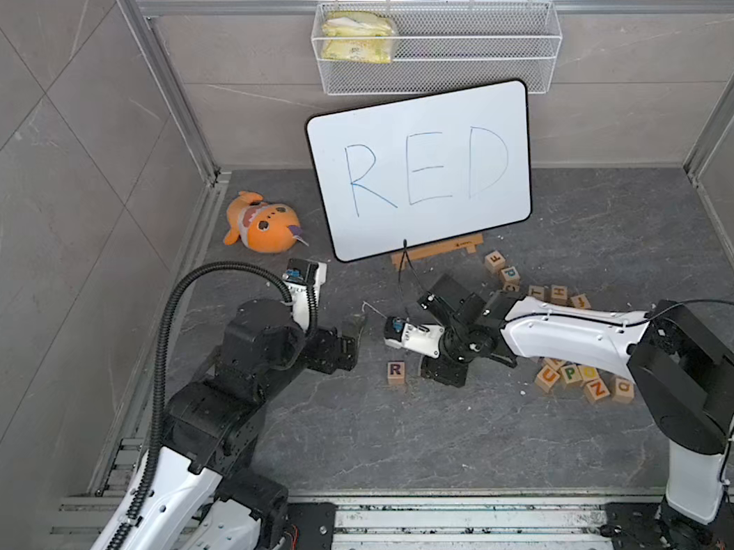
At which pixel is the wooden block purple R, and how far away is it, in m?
(397, 372), 0.882 m
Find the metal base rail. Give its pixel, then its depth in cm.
(327, 539), 74.5 cm
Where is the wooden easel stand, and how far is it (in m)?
(470, 244), 1.038 m
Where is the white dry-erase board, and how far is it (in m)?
(402, 174), 0.953 m
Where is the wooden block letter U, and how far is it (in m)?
(547, 377), 0.875 m
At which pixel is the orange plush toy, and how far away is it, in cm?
(267, 228), 101.5 cm
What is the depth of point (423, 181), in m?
0.97
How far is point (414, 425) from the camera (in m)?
0.85
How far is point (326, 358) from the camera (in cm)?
64.7
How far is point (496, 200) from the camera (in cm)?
102.0
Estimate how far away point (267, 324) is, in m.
0.53
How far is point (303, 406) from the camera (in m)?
0.88
